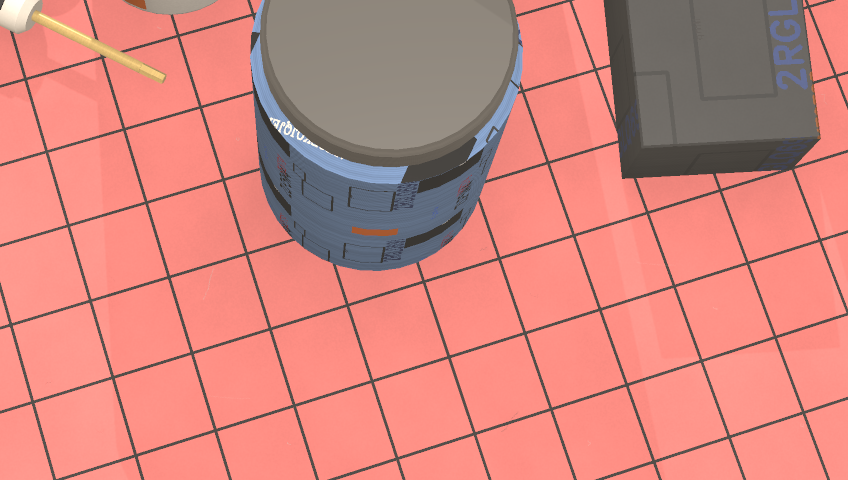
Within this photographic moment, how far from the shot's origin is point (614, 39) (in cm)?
71.7

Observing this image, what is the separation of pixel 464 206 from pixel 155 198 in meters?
0.129

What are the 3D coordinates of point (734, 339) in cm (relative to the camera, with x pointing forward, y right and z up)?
(70.6, 12.1, -3.9)

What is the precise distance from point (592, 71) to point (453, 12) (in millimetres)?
171

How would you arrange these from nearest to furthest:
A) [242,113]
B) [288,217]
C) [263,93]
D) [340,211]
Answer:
1. [263,93]
2. [340,211]
3. [288,217]
4. [242,113]

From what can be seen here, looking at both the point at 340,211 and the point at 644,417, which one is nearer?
the point at 340,211

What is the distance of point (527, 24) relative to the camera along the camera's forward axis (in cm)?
73.1

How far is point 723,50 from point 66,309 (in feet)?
0.883

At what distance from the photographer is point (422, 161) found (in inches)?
22.35

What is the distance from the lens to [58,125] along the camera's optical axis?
0.709 metres

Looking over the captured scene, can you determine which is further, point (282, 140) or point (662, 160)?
point (662, 160)

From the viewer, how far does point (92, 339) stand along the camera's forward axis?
69.0 cm

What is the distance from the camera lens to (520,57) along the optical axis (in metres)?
0.586

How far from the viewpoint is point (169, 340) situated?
691mm

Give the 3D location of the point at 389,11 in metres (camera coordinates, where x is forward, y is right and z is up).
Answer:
(0.567, -0.011, 0.072)

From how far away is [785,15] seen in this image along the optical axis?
692mm

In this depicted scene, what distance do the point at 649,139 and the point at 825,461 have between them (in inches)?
5.64
